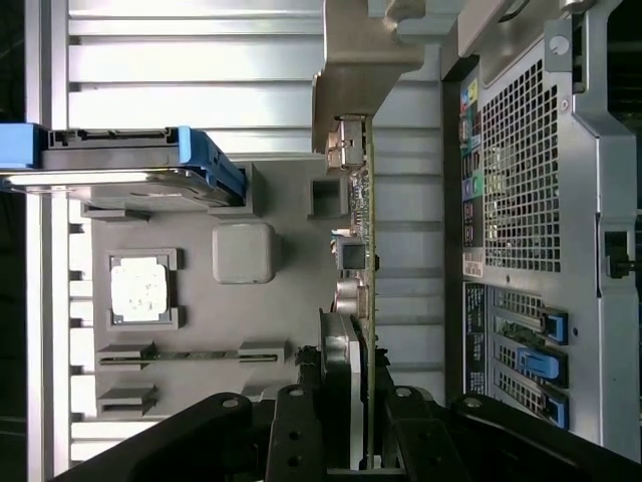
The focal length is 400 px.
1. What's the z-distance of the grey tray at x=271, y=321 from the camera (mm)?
327 millimeters
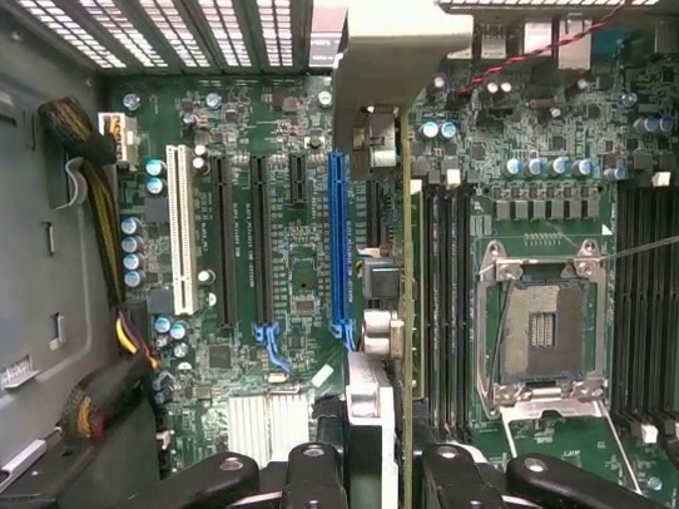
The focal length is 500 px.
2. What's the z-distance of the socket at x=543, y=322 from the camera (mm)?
281 millimeters
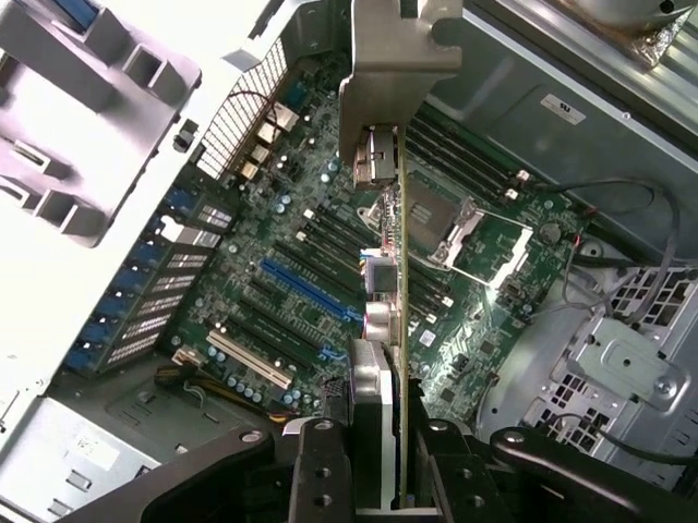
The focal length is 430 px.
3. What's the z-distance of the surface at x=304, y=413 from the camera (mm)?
396 millimeters
